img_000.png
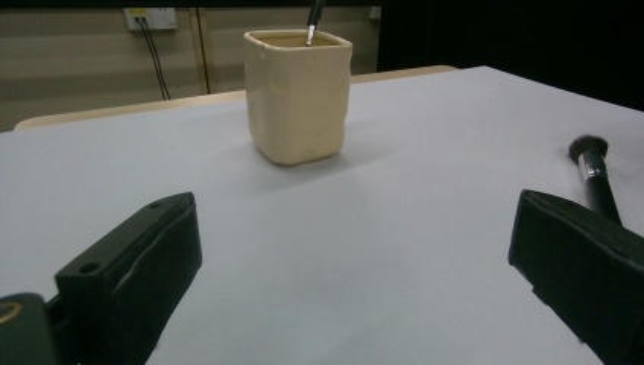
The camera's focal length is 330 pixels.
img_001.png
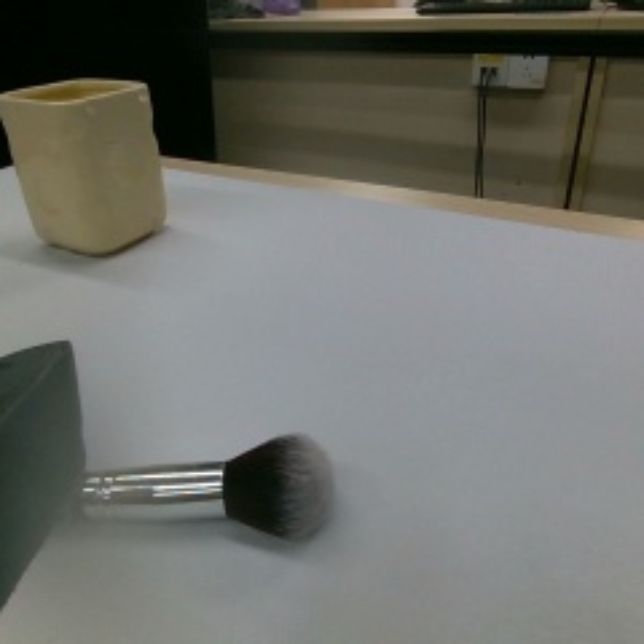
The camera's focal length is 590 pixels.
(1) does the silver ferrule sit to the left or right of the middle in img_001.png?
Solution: Left.
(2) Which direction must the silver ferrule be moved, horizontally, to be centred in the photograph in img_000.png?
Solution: Left.
